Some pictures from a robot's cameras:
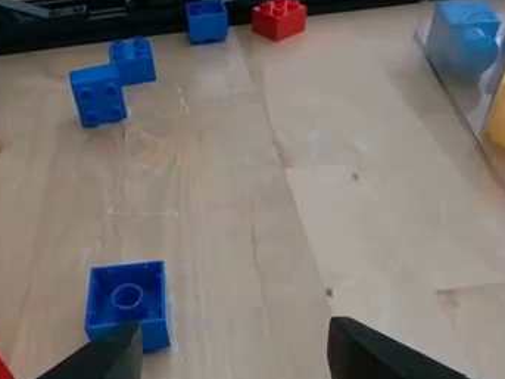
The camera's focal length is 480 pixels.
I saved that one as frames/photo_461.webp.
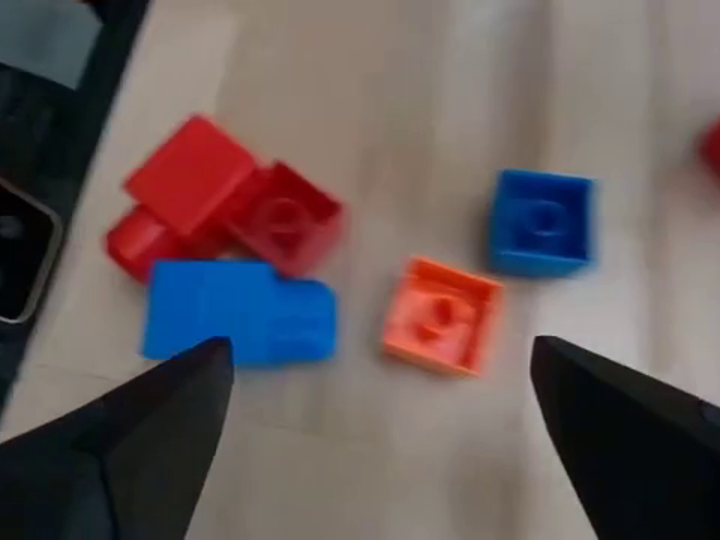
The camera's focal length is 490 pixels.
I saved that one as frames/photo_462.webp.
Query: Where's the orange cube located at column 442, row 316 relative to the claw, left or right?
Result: Right
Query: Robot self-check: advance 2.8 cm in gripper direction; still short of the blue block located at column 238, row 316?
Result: Yes
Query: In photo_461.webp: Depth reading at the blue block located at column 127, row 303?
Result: 20.2 cm
